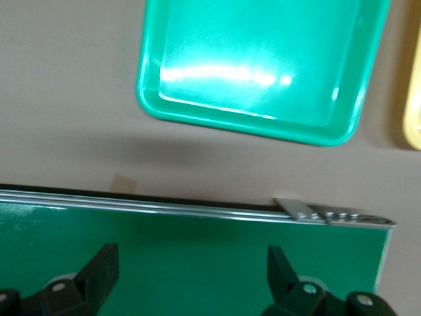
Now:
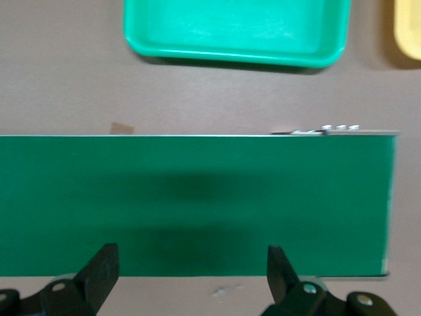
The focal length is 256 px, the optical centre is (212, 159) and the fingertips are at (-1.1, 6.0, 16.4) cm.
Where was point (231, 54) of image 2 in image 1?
[245, 128]
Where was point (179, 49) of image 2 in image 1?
[193, 116]
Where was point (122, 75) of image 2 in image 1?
[129, 129]
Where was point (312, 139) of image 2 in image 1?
[315, 227]
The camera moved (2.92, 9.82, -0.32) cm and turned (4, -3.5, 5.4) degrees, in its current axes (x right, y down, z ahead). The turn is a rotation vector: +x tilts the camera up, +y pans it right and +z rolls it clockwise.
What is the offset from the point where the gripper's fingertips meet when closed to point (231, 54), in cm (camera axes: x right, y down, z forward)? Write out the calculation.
Same point in image 1: (245, 128)
Lens distortion: small
With the camera's turn undone = (245, 128) rotated by (-4, 3.5, -5.4) degrees = (259, 142)
Parallax in y = 142 − 54 = 88 px
Pixels from centre = 142 − 159 = -17 px
Depth = (focal length × move down − pixels from centre × move ahead) ÷ parallax = (256 × 9.82 − (-17) × (-0.32)) ÷ 88 = (2513.92 − 5.44) ÷ 88 = 2508.48 ÷ 88 = 28.5 cm
Right of the camera = (x − centre x) × depth ÷ focal length = (231 − 212) × 28.5 ÷ 256 = 2.1 cm
Down from the camera = (y − centre y) × depth ÷ focal length = (54 − 159) × 28.5 ÷ 256 = -11.7 cm
Offset = (right, down, depth) − fingertips = (2.1, -11.7, 28.5) − (-1.1, 6.0, 16.4) = (3.2, -17.7, 12.1) cm
If I closed now, would that point be between the fingertips? no
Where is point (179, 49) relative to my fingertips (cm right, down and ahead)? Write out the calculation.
Same point in image 1: (193, 116)
Lens distortion: small
With the camera's turn undone = (193, 116) rotated by (-4, 3.5, -5.4) degrees = (206, 135)
Parallax in y = 135 − 49 = 86 px
Pixels from centre = 135 − 159 = -24 px
Depth = (focal length × move down − pixels from centre × move ahead) ÷ parallax = (256 × 9.82 − (-24) × (-0.32)) ÷ 86 = (2513.92 − 7.68) ÷ 86 = 2506.24 ÷ 86 = 29.1 cm
Right of the camera = (x − centre x) × depth ÷ focal length = (179 − 212) × 29.1 ÷ 256 = -3.8 cm
Down from the camera = (y − centre y) × depth ÷ focal length = (49 − 159) × 29.1 ÷ 256 = -12.5 cm
Offset = (right, down, depth) − fingertips = (-3.8, -12.5, 29.1) − (-1.1, 6.0, 16.4) = (-2.7, -18.5, 12.7) cm
If I closed now, would that point be between the fingertips? no
